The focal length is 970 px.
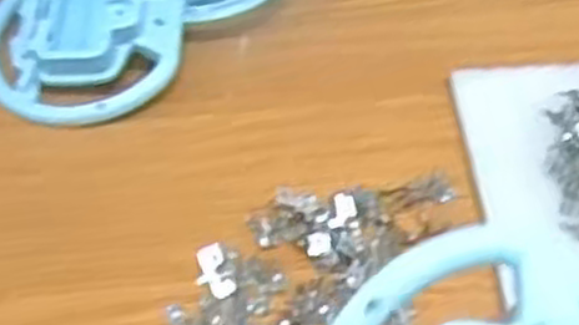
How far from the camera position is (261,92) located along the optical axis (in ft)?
1.580

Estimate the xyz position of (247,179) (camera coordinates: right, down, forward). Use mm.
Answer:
(-19, 8, 445)

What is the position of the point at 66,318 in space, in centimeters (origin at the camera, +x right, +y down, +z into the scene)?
(-8.8, 6.2, 38.8)

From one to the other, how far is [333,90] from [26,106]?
14.8cm

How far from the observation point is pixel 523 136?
44.7 cm

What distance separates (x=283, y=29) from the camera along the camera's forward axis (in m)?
0.507

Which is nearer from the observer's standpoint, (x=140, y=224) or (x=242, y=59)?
(x=140, y=224)

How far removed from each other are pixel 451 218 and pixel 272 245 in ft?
0.258

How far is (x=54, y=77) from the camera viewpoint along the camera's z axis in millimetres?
464

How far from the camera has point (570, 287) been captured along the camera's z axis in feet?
1.260

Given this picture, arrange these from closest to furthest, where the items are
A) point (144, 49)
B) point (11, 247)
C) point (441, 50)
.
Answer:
point (11, 247), point (144, 49), point (441, 50)

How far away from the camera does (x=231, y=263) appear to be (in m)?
0.401

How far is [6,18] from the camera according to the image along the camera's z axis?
490 mm

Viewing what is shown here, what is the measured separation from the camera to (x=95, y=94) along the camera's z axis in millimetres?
465

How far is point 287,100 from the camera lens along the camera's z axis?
1.576 ft

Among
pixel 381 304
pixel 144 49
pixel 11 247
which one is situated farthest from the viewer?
pixel 144 49

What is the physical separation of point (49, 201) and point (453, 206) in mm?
176

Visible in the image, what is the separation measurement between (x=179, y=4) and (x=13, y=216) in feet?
0.440

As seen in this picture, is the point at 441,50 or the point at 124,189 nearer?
the point at 124,189

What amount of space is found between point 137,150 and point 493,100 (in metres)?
0.169

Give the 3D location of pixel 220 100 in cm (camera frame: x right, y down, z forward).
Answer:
(-3.4, -3.0, 47.6)

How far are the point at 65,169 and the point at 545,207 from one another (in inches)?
8.37

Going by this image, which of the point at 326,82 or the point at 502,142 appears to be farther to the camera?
the point at 326,82
